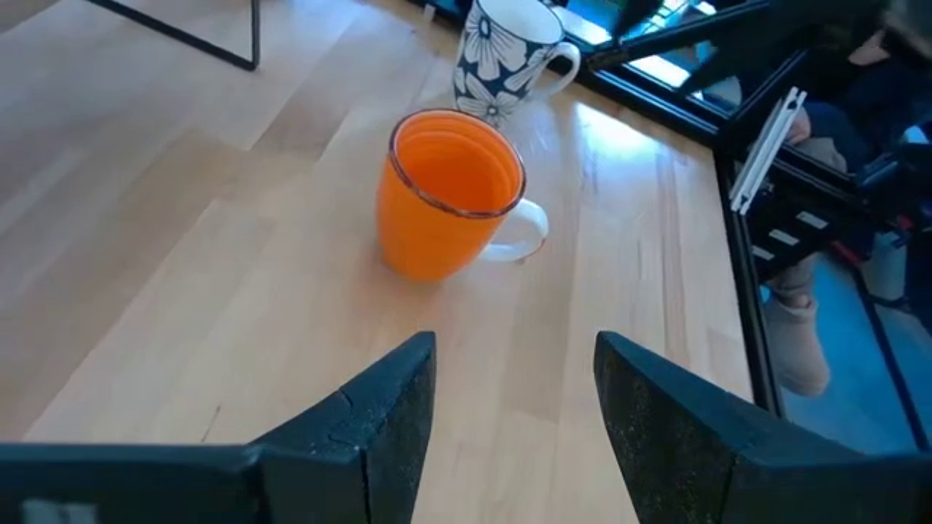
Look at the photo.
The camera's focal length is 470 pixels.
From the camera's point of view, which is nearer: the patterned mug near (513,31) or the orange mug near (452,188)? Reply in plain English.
The orange mug is closer to the camera.
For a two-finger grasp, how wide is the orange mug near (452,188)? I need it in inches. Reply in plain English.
Around 3.9 in, I'd say.
